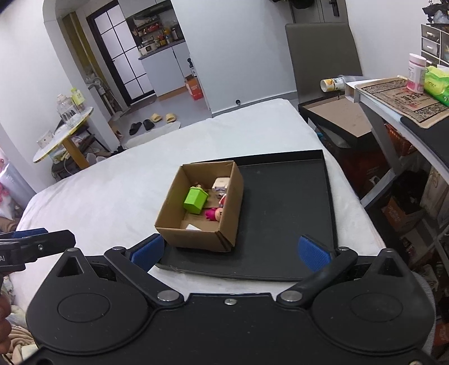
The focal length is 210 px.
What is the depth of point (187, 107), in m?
2.314
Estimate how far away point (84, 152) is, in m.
1.478
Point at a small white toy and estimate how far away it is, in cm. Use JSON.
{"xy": [220, 184], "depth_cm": 53.1}
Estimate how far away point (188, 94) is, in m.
2.644
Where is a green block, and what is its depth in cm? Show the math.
Position in the image: (194, 199)
Opposite edges: (190, 213), (201, 187)
Span in the image = sqrt((201 - 190)^2 + (213 - 187)^2) = 28 px
Actual span ≈ 7.2 cm
Depth = focal length * actual span / span in the image = 210 * 7.2 / 28 = 54.0 cm
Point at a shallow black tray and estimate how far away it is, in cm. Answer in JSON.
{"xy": [283, 213], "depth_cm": 48.3}
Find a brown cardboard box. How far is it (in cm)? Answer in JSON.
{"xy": [196, 239], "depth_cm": 41.7}
